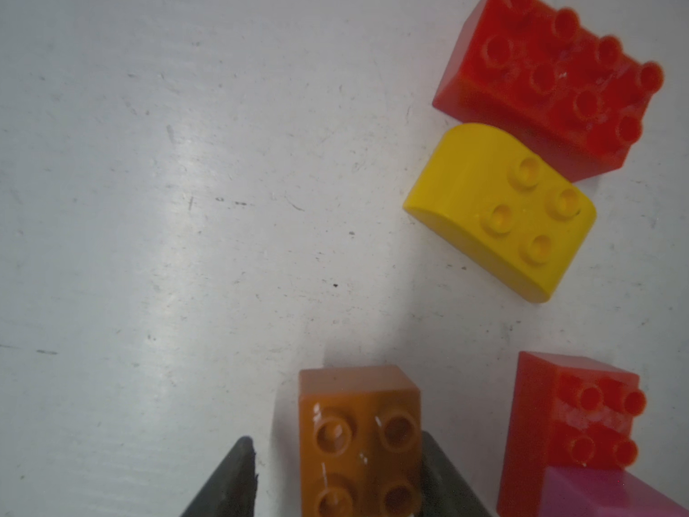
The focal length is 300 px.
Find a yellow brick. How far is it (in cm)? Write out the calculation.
Location: (487, 196)
Edge pixels: (433, 154), (573, 257)
Size in pixels = sqrt((573 - 433)^2 + (257 - 154)^2) = 174 px
True size ≈ 5.8 cm
Depth = focal length * true size / size in pixels = 300 * 5.8 / 174 = 10.0 cm
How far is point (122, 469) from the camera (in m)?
0.110
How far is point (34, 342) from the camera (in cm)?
10.6
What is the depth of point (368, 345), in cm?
11.6
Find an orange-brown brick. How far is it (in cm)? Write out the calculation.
Location: (361, 403)
Edge pixels: (300, 447), (420, 444)
Size in pixels = sqrt((420 - 300)^2 + (447 - 444)^2) = 120 px
True size ≈ 3.0 cm
Depth = focal length * true size / size in pixels = 300 * 3.0 / 120 = 7.5 cm
